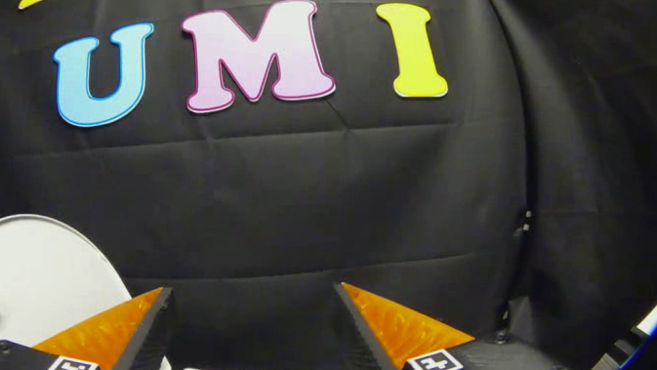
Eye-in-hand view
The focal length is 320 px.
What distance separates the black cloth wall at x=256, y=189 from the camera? 0.723 meters
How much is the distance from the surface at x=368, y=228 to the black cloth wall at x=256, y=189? 0.298 meters
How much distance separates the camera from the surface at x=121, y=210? 0.673 meters
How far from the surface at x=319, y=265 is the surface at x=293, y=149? 0.335 meters
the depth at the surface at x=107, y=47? 0.619 meters
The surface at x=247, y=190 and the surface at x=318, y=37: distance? 0.465 meters
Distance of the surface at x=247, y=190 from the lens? 0.720 meters
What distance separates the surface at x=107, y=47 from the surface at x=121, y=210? 0.524 meters
